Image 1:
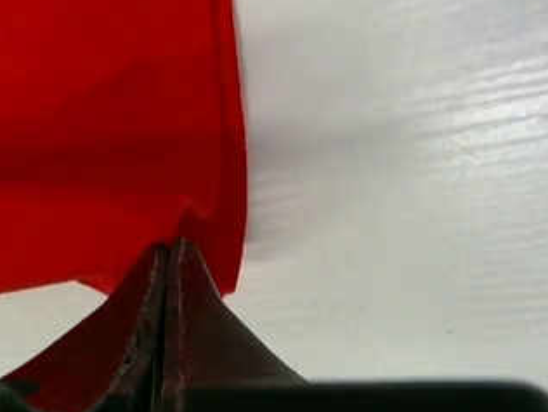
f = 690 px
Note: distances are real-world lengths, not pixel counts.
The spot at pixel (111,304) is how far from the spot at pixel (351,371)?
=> Approx. 13.7 cm
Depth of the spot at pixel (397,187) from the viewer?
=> Approx. 20.3 cm
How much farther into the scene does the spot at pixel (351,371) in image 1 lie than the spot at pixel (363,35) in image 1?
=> Approx. 4.1 cm
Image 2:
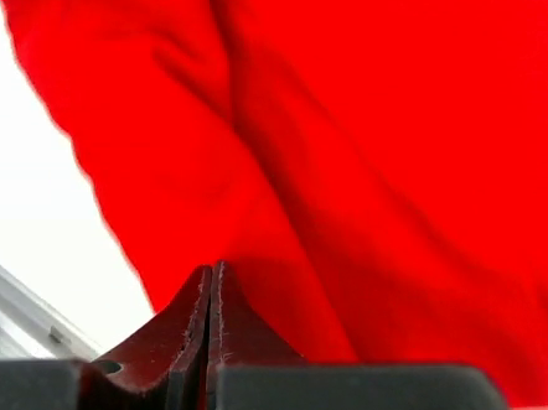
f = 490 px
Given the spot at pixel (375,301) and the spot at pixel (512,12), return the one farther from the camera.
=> The spot at pixel (375,301)
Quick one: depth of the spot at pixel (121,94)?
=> Approx. 15.7 cm
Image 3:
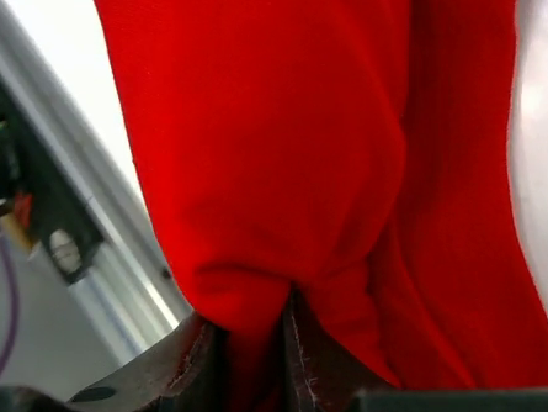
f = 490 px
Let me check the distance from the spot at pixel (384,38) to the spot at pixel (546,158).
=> Approx. 5.4 cm
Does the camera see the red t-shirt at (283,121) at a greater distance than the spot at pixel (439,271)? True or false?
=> False
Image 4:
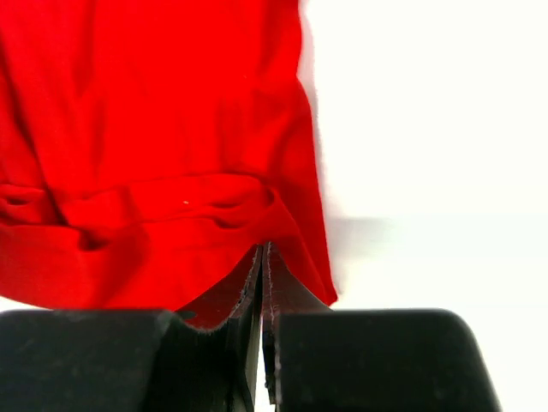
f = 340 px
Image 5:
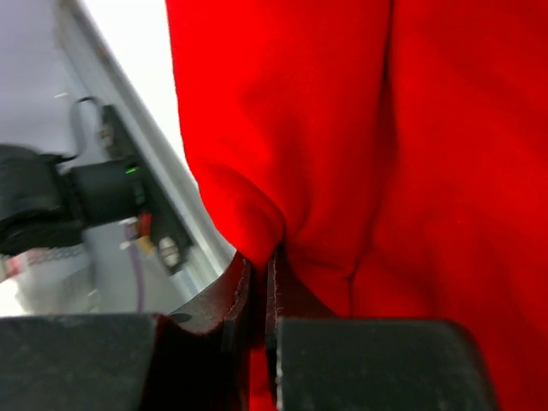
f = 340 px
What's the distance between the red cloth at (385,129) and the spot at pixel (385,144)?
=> Approx. 0.6 cm
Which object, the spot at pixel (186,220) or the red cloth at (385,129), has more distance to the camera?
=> The spot at pixel (186,220)
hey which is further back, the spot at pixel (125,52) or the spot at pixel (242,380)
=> The spot at pixel (125,52)
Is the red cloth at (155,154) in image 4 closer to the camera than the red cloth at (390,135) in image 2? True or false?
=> False
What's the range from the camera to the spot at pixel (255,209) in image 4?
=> Approx. 16.9 cm
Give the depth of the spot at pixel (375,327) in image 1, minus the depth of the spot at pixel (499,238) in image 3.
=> 8.6 cm
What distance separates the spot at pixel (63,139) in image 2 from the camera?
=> Approx. 22.6 cm
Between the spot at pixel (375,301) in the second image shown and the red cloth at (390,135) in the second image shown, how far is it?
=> Approx. 5.6 cm
